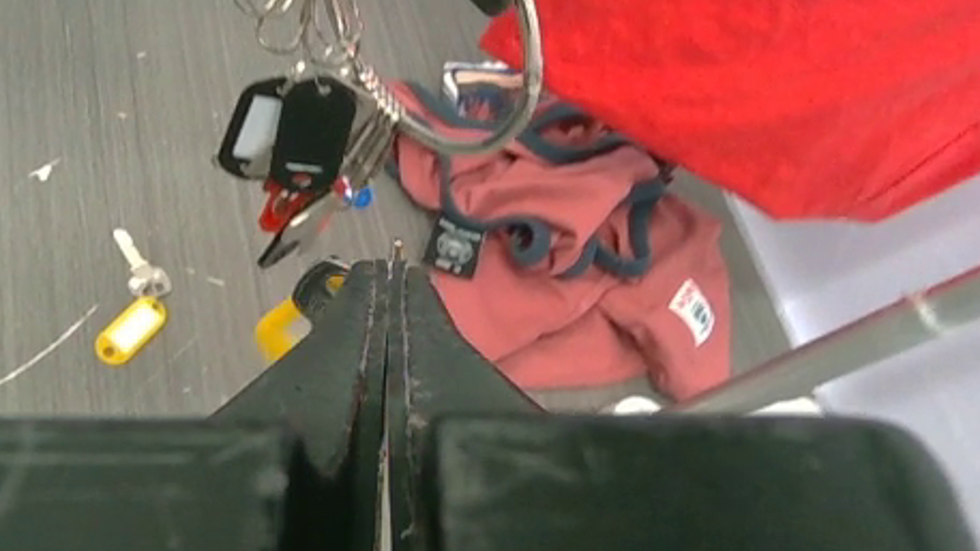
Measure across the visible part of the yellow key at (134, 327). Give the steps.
Real size ≈ 4.6 cm
Endpoints: (101, 359), (161, 303)
Size in the image = √((161 − 101)² + (359 − 303)²) = 82 px
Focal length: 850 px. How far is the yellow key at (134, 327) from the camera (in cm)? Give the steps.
Distance from the camera = focal length × real size ÷ size in the image = 850 × 4.6 ÷ 82 = 47.7 cm
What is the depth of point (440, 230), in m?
0.608
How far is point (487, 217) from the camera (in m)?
0.609
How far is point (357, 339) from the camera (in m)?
0.104
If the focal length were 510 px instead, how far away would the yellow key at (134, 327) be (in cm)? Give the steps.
Distance from the camera = focal length × real size ÷ size in the image = 510 × 4.6 ÷ 82 = 28.6 cm
